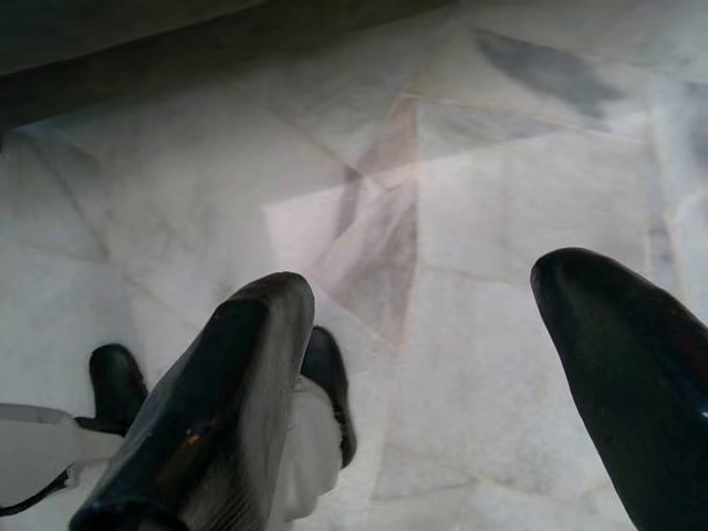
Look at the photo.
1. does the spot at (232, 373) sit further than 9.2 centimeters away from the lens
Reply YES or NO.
NO
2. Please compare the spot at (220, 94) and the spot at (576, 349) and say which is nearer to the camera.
the spot at (576, 349)
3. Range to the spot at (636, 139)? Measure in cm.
approximately 62.5 centimeters
